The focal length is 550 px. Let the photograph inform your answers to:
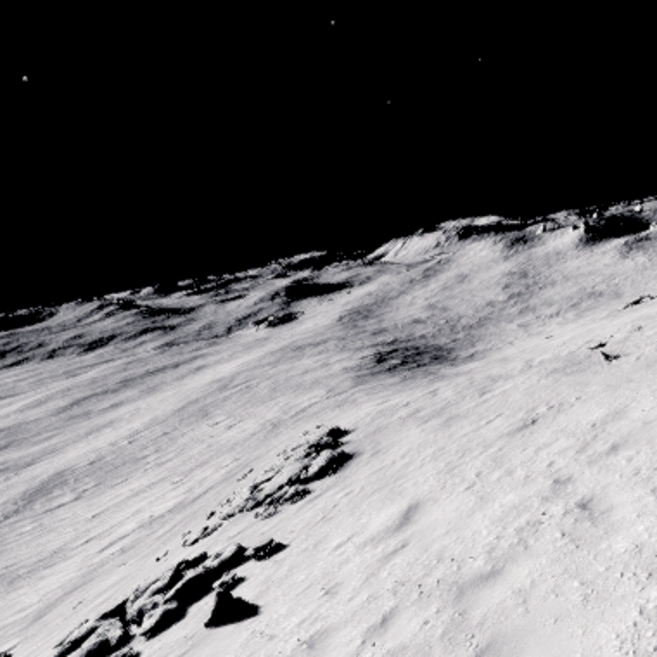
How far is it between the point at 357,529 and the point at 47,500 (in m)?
34.4

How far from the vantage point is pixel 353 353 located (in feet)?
199

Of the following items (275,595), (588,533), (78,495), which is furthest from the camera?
(78,495)

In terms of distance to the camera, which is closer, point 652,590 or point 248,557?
point 652,590

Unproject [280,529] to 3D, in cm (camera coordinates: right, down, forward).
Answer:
(-116, 524, 1403)

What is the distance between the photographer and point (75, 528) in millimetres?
30841

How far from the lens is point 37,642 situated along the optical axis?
705 inches

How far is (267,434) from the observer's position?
3338 centimetres

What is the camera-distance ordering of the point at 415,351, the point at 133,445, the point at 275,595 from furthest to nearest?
the point at 415,351
the point at 133,445
the point at 275,595

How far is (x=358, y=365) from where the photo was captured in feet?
163

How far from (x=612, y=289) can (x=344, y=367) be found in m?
39.3

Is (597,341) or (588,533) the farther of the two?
(597,341)

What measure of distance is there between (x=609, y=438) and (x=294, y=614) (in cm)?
643

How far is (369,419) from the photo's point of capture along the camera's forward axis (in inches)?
968

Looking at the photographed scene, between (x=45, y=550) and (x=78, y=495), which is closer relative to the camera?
(x=45, y=550)

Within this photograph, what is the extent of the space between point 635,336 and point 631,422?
40.2ft

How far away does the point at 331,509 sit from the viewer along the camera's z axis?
13626 mm

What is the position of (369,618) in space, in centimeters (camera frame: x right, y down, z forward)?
(56, 394, 713)

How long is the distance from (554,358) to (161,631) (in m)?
19.5

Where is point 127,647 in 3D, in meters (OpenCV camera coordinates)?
(-3.81, 6.19, 10.68)

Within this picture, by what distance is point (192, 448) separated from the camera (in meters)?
38.3

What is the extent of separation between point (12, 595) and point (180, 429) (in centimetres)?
2139

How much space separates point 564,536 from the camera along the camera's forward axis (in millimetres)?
6665
